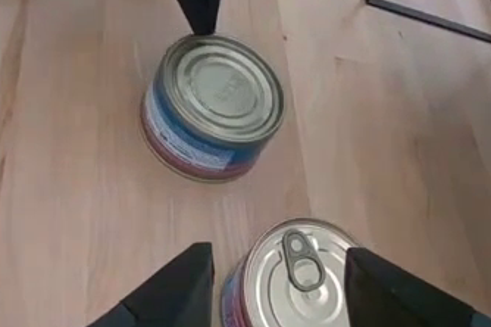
[request] How wide must the gripper open to fit around the tin lid @ (222, 83) (cm)? Just the number.
[reply] 7.7
[request] Is the tin lid @ (222, 83) or the can @ (284, 310) the nearer one?
[reply] can
[request] How distant is the can @ (284, 310) from the tin lid @ (222, 83) (cm)? Just the number.
[reply] 13.4
